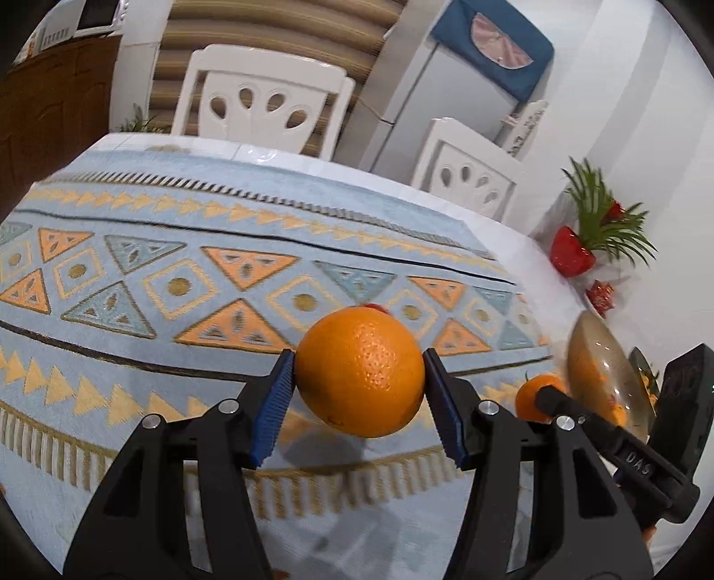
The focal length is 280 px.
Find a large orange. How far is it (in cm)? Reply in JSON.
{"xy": [358, 363], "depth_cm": 9.2}
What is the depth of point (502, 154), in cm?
61.5
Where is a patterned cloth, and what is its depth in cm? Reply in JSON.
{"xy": [159, 280], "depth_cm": 16.7}
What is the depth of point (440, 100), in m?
0.871
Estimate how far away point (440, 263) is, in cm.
32.6
